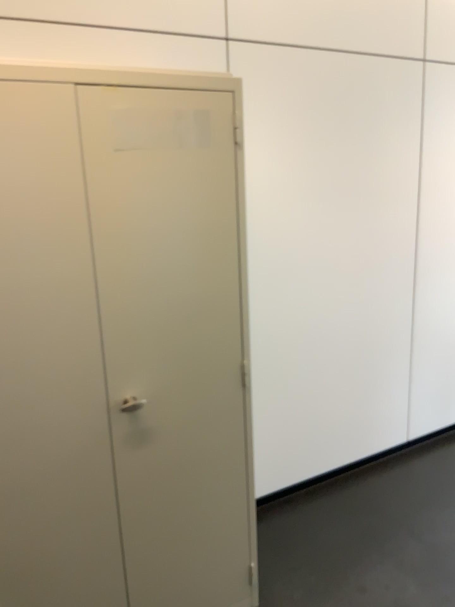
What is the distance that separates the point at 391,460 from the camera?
9.55 ft

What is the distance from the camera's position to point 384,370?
9.27ft

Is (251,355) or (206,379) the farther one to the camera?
(251,355)

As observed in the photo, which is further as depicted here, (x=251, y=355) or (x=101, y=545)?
(x=251, y=355)

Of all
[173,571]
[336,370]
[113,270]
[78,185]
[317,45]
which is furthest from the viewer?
[336,370]

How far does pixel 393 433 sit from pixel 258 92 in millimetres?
2021

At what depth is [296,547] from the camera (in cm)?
226

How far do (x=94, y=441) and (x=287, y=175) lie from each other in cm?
139

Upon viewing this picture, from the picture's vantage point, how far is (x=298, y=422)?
2584 millimetres

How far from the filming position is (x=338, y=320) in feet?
8.52

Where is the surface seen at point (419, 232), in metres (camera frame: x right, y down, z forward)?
(1.04, -0.35, 2.76)

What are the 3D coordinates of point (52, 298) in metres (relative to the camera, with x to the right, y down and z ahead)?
(-0.47, 0.01, 1.39)

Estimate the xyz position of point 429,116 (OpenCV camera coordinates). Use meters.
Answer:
(1.04, -0.93, 2.64)

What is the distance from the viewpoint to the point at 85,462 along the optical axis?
152cm

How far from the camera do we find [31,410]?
142 centimetres

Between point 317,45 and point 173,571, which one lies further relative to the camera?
point 317,45

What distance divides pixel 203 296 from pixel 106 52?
946mm

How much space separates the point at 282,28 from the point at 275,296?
1.14m

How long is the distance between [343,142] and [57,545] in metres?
2.01

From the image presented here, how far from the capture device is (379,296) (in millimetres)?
2709

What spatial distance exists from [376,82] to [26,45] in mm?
1577

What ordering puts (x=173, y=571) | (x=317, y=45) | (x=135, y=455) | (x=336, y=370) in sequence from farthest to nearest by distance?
(x=336, y=370), (x=317, y=45), (x=173, y=571), (x=135, y=455)

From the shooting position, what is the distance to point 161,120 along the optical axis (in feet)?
4.75
